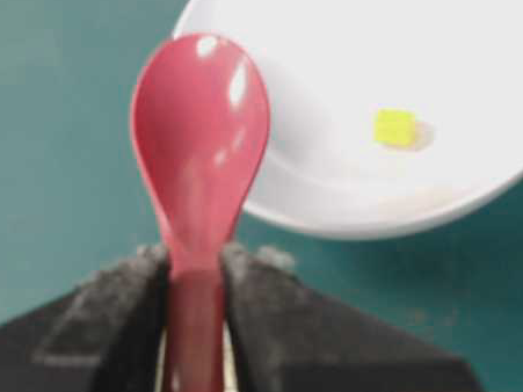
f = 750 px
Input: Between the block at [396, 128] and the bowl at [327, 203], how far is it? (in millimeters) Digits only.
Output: 41
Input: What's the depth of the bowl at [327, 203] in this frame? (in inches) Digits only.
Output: 11.6
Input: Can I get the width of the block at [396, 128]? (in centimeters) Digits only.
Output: 1.7
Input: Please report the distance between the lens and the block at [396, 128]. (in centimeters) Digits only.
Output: 29.8
